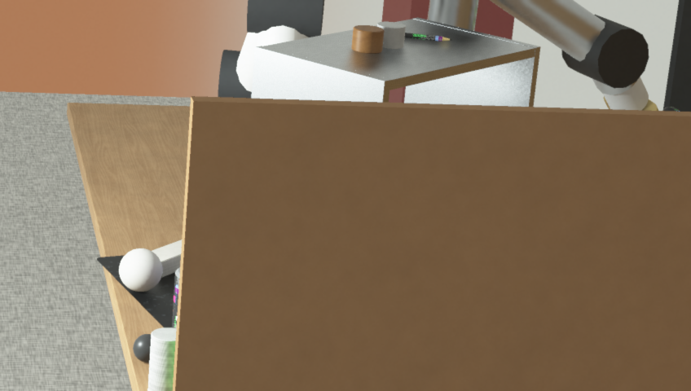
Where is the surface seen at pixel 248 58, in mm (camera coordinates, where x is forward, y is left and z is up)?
(2872, 157, 222)

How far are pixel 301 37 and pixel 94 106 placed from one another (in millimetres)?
1120

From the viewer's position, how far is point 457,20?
9.461 feet

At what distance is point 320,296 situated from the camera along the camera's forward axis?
1952 millimetres

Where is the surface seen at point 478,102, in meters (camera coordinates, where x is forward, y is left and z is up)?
(2.616, -0.196, 0.137)

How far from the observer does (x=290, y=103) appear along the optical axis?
6.159 ft

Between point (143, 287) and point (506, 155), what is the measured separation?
0.934 meters

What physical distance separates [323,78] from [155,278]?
55.5 centimetres

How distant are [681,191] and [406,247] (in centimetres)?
32.2

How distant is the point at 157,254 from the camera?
2830 millimetres

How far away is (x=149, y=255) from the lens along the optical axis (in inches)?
107.22

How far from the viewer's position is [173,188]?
3269 millimetres

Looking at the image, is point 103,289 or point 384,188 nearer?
point 384,188

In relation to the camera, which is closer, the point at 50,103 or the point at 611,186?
the point at 611,186

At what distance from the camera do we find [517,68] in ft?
8.411

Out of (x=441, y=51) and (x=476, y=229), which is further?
(x=441, y=51)

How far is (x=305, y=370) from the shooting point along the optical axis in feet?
6.482

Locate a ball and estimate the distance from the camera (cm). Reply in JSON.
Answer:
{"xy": [140, 270], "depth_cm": 270.9}
